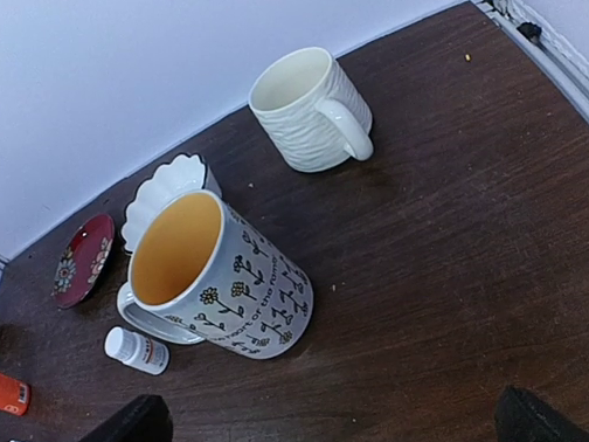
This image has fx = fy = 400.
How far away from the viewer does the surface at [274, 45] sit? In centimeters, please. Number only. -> 50.2
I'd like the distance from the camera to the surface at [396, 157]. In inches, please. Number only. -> 13.8
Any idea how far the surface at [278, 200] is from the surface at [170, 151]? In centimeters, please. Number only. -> 27.9
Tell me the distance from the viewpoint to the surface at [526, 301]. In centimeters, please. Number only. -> 22.6
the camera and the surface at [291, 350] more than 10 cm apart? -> Yes.
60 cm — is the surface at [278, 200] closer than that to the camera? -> Yes.
